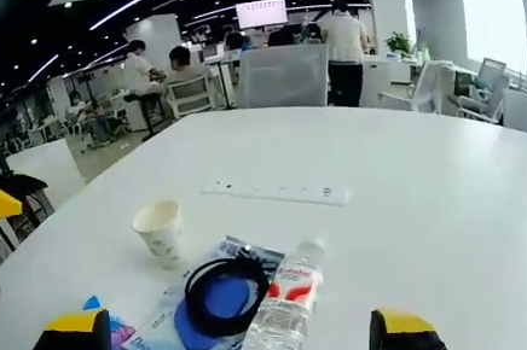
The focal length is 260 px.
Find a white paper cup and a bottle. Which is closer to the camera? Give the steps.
White paper cup: at (168, 231), depth ≈ 33.7 cm
Bottle: at (276, 334), depth ≈ 22.1 cm
Comparison: 22.1 < 33.7
Closer to the camera: bottle
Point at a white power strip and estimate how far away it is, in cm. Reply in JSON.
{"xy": [329, 194], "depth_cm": 44.8}
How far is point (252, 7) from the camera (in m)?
2.539
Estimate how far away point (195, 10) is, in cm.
491.3
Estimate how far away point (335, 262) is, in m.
0.325
